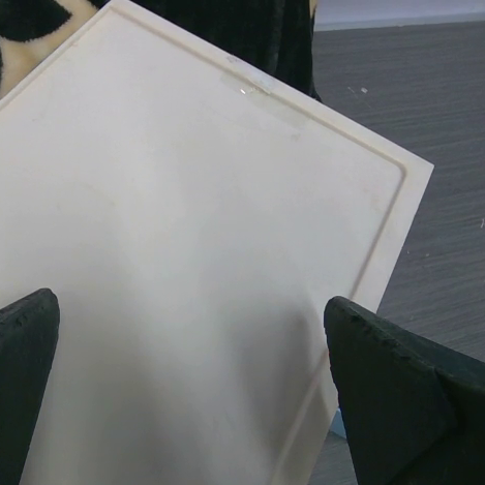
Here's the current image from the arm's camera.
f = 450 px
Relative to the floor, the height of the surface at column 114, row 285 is 23.4cm.
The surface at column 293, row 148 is 23.7cm above the floor.
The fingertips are 24.2cm off the floor.
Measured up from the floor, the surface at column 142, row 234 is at 23.4cm.
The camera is 38.4cm above the floor.
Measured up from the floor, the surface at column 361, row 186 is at 23.8cm.
